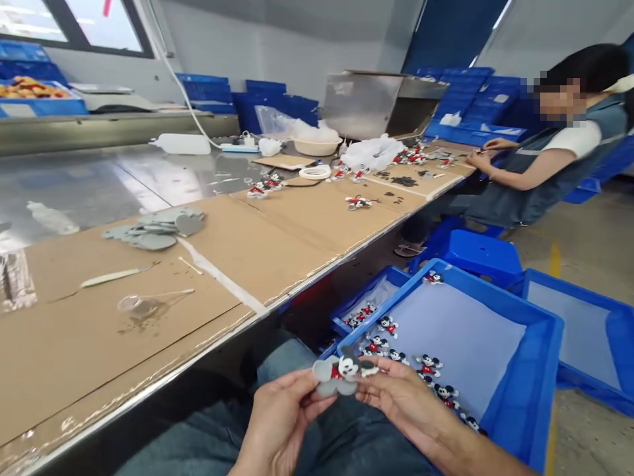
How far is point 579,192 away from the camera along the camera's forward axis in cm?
133.4

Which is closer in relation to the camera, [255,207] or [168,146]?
[255,207]

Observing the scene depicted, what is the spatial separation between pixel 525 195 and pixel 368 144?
0.75 meters

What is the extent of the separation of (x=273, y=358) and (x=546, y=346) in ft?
2.55

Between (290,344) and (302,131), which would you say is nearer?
(290,344)

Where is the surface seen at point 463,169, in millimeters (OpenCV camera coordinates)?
(677, -417, 952)

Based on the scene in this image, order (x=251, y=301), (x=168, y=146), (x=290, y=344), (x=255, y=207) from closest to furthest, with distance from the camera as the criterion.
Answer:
(x=251, y=301) → (x=290, y=344) → (x=255, y=207) → (x=168, y=146)

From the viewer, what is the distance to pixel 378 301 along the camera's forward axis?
0.85 meters

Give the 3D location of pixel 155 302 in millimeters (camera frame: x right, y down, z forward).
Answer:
(-237, 127, 303)

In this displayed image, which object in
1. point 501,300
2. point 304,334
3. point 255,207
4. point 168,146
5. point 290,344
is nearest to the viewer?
point 290,344

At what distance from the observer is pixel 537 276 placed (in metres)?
1.08

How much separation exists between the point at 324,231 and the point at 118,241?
42.4 cm

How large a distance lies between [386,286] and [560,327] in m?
0.52

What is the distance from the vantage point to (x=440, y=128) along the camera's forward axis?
1.47m

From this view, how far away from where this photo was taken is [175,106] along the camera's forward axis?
42.91 inches

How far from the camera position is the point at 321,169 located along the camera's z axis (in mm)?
771

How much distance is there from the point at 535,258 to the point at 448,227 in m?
1.11

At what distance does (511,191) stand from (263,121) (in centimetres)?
120.4

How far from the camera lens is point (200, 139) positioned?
0.82 m

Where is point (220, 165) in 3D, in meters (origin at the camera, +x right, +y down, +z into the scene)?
(-0.454, -0.455, 0.977)

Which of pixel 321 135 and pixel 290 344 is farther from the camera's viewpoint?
pixel 321 135

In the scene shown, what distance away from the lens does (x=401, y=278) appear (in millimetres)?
896

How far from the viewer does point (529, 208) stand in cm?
92.4
